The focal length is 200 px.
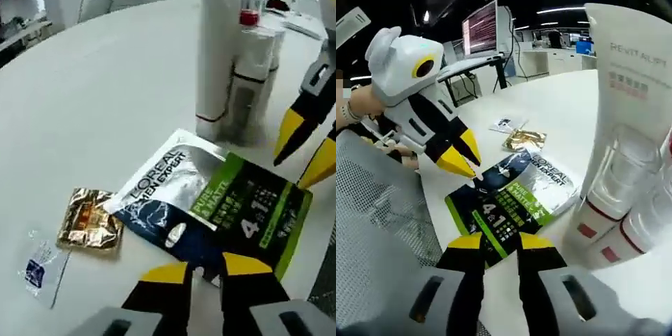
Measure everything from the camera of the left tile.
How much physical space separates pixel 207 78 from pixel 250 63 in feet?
0.124

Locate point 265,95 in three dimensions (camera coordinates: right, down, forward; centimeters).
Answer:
(9.1, -7.0, 17.0)

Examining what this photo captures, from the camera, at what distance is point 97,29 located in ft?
2.006

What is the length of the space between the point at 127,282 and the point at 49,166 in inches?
6.38

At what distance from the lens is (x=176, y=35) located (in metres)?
0.444

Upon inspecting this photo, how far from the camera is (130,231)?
6.44 inches

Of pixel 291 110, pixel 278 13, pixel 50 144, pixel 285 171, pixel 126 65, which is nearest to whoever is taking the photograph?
pixel 291 110

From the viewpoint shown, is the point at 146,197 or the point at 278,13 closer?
the point at 146,197

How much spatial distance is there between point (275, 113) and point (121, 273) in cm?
25.4

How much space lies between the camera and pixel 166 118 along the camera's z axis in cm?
24.0

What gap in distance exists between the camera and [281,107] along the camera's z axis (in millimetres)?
242

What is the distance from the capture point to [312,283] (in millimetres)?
114

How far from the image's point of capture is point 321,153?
0.114m

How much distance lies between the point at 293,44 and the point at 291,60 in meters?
0.159

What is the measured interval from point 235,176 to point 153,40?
41.9 cm

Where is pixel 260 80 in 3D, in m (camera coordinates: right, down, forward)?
(0.072, -0.071, 0.140)

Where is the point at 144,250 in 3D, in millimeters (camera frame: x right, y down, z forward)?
(-20, 66, 153)

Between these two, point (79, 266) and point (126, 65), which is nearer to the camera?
point (79, 266)

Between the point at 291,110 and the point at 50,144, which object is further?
the point at 50,144

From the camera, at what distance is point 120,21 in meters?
0.646

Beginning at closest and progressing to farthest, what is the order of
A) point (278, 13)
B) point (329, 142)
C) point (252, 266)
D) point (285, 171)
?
1. point (252, 266)
2. point (329, 142)
3. point (285, 171)
4. point (278, 13)

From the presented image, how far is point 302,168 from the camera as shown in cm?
18.0

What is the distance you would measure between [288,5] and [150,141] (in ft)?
5.574
